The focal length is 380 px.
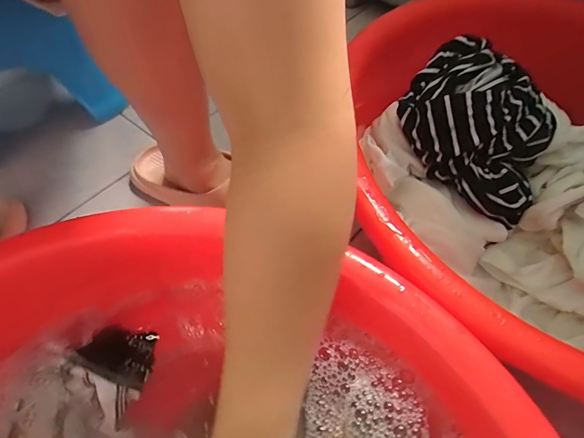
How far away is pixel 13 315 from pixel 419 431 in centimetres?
31.4

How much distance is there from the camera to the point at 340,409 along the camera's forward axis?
263 millimetres

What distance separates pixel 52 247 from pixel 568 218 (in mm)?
491

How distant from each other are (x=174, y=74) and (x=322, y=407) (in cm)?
27.3

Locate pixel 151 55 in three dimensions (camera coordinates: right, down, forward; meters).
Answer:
(-0.103, -0.120, 0.281)

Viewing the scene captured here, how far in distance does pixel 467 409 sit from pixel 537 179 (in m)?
0.299

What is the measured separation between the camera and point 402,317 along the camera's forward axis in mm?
268

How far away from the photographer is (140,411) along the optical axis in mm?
320

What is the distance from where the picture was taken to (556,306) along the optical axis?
395mm

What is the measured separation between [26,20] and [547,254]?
29.94 inches

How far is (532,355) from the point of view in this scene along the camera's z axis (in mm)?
253

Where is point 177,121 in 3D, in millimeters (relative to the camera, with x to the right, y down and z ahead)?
(-108, -93, 364)

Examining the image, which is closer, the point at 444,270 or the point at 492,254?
the point at 444,270

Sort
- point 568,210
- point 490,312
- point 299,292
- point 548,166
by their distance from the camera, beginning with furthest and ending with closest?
point 548,166, point 568,210, point 490,312, point 299,292

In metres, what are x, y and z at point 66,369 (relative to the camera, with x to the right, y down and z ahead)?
(-0.179, 0.119, 0.304)

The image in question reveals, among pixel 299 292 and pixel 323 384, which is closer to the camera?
pixel 299 292

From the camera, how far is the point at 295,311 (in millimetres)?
230

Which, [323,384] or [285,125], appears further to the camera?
[323,384]

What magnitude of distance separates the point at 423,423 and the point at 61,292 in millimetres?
294

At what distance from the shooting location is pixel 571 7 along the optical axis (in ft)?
1.306

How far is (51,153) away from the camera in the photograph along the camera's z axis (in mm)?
567

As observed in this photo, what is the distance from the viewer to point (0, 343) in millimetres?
297

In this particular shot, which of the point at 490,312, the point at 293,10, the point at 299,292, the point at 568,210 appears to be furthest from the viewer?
the point at 568,210
